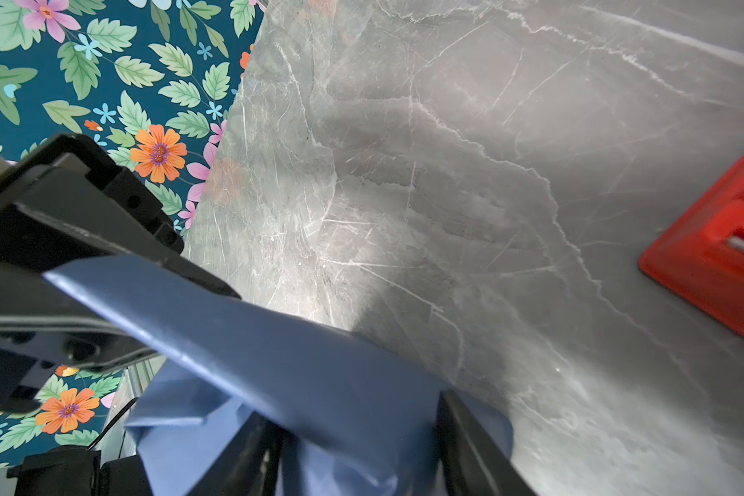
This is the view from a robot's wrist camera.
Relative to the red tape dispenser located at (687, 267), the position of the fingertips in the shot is lower.
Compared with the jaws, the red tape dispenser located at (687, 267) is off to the right.
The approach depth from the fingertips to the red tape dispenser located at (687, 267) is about 27 mm.
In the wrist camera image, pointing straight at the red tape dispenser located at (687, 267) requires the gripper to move up.
